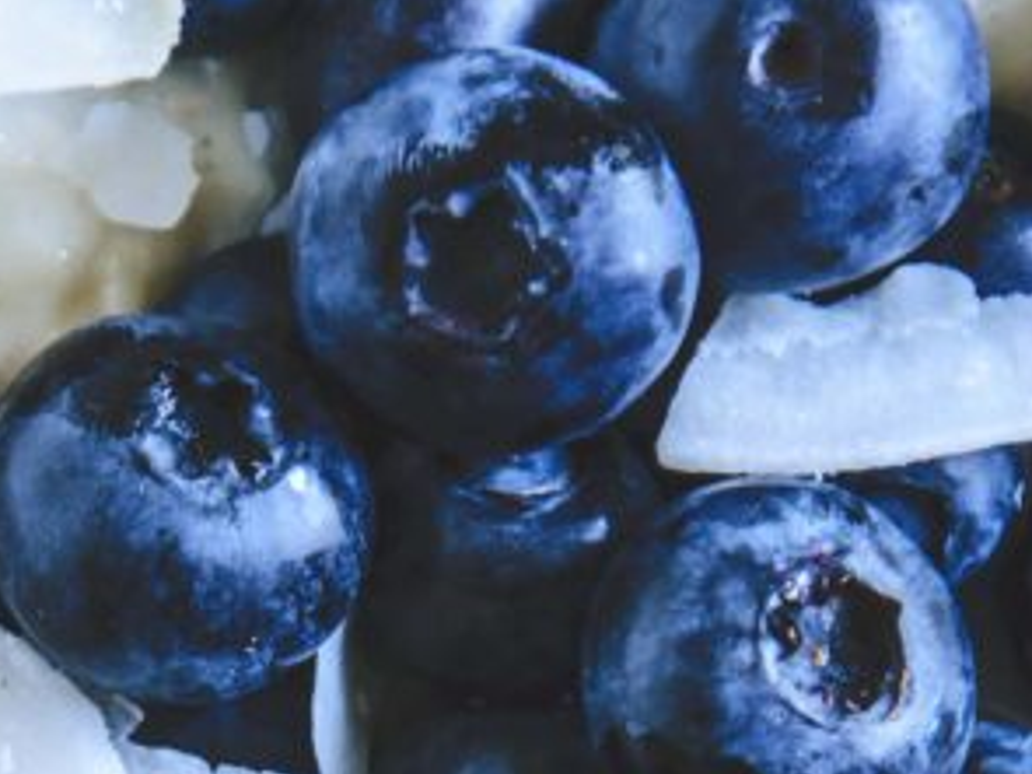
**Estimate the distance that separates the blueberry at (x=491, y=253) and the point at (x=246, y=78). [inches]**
1 inch

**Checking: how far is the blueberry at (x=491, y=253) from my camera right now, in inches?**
8 inches

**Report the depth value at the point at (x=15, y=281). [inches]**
9 inches

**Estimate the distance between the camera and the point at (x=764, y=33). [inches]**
8 inches

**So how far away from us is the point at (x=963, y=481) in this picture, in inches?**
8 inches

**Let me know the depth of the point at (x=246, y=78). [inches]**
9 inches

